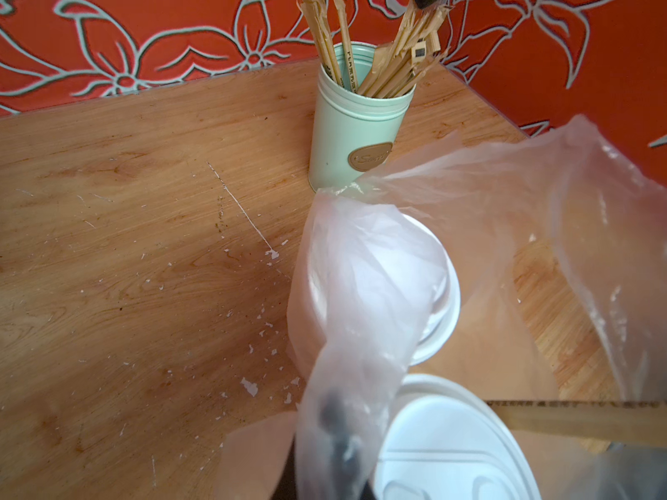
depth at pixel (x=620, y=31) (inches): 17.8
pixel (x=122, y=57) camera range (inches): 15.9
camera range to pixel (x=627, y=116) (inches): 19.0
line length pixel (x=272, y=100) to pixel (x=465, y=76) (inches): 18.8
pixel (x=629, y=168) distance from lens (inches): 19.2
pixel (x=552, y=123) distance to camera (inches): 22.4
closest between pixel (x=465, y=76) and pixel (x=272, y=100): pixel (x=272, y=100)
